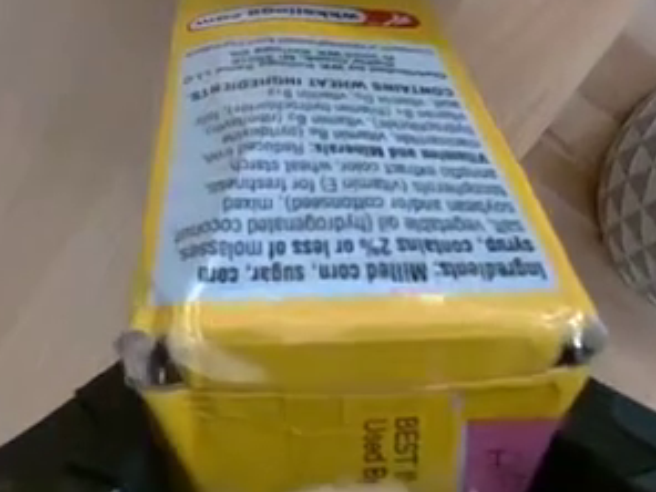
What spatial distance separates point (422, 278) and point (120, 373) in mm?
36

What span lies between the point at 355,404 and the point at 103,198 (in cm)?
14.8

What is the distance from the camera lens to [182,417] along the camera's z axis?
0.063 metres

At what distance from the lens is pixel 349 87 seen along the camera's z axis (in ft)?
0.285

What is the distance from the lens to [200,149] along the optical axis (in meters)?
0.076

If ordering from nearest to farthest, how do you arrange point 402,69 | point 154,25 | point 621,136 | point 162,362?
point 162,362
point 402,69
point 154,25
point 621,136

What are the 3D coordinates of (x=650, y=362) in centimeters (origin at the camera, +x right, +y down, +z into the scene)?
(15.8, 5.7, 37.3)

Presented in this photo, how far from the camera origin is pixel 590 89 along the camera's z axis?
34.5 centimetres

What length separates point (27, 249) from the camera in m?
0.194

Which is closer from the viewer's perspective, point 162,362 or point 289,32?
point 162,362

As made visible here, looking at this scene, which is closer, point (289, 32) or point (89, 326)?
point (289, 32)

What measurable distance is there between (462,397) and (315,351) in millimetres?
14

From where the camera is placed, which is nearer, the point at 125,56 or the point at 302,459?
the point at 302,459

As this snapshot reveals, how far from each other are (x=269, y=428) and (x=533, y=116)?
161mm

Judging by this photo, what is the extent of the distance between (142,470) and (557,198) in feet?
1.051

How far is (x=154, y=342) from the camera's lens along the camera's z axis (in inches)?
2.33

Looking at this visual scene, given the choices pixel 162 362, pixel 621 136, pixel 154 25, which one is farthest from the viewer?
pixel 621 136

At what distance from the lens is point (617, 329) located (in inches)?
14.48

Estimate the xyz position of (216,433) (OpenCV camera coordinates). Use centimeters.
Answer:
(-1.0, 1.6, 6.3)

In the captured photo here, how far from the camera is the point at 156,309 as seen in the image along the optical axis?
2.40 inches

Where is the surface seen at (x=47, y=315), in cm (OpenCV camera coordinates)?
(-8.0, 2.0, 19.9)

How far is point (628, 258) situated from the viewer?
1.082ft

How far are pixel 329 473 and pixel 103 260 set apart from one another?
0.479 feet
